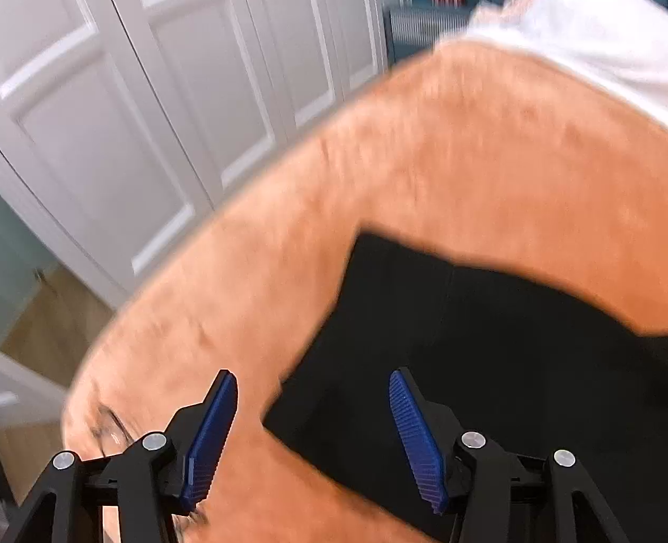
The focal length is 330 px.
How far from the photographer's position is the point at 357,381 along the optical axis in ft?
0.685

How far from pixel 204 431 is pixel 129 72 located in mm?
878

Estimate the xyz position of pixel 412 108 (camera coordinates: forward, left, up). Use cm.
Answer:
(44.6, -12.0, 24.7)

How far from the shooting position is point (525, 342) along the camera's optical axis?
8.09 inches

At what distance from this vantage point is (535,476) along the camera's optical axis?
0.200 ft

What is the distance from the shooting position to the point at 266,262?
0.969 ft

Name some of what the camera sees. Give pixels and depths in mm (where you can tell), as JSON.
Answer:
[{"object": "orange blanket", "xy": [498, 167], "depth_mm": 352}, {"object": "white sheet", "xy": [631, 45]}, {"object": "black pants", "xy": [498, 363], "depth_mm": 201}]

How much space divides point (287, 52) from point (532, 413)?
1.228m

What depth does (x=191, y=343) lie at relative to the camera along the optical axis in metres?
0.254

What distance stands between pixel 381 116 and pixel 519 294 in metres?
0.328

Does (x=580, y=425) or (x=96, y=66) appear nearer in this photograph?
(x=580, y=425)

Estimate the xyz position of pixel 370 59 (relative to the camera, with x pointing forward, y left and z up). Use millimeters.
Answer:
(1385, -196, 1057)

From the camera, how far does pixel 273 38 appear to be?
90.3cm

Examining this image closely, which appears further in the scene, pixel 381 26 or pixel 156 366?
pixel 381 26

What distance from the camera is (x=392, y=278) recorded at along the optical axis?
0.247 metres

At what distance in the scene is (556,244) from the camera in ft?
0.912

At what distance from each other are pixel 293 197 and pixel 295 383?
20.3 centimetres

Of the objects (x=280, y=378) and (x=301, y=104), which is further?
(x=301, y=104)
